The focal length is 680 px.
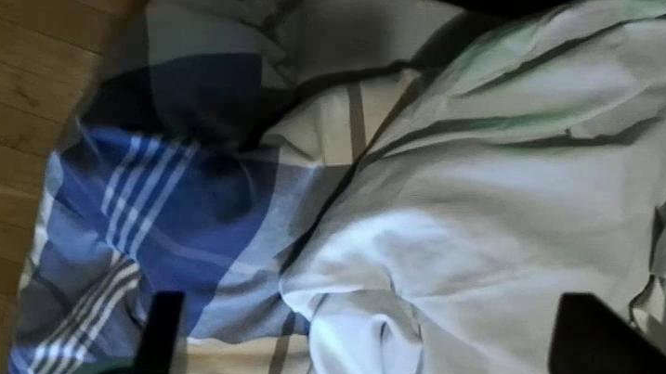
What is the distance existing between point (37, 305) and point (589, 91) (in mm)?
418

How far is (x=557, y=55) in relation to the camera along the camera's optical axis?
434 millimetres

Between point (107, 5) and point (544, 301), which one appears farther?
point (107, 5)

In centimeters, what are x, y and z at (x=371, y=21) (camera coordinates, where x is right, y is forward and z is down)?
(2.5, 50.3, -11.6)

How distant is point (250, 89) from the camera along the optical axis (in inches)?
17.10

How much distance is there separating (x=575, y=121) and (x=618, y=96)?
1.03 inches

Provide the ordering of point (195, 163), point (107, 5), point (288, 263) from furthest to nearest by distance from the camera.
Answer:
point (107, 5) > point (288, 263) > point (195, 163)

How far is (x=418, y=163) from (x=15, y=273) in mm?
920

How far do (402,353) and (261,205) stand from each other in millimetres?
142

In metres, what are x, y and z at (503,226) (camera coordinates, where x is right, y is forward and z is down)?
(0.101, 0.426, 0.025)

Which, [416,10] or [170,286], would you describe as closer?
[170,286]

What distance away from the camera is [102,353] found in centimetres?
47.3

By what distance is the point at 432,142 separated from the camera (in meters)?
0.437

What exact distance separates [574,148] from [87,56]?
0.852 meters

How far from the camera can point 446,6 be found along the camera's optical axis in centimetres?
52.0

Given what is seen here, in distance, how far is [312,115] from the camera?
0.456m

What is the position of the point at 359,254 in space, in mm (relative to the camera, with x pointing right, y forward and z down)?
(16, 438, 43)

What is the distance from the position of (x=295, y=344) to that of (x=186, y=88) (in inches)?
8.02

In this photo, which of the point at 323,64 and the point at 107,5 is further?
the point at 107,5

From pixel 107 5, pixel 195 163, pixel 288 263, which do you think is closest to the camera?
pixel 195 163

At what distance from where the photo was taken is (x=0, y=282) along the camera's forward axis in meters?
1.107

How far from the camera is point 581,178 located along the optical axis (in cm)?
42.8

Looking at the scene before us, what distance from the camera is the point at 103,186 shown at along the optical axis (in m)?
0.426
